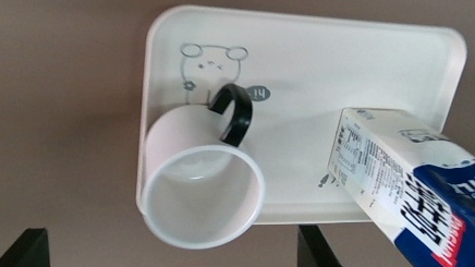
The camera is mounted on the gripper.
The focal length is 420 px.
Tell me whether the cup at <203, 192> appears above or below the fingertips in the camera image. above
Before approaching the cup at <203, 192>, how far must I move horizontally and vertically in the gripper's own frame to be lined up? right 1.0 cm, down 7.1 cm
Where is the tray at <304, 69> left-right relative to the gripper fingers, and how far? right 10.4 cm
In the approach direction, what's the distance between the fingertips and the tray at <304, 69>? about 23.2 cm
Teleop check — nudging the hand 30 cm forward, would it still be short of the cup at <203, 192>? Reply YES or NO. NO
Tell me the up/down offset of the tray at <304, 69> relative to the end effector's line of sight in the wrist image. up 4.9 cm
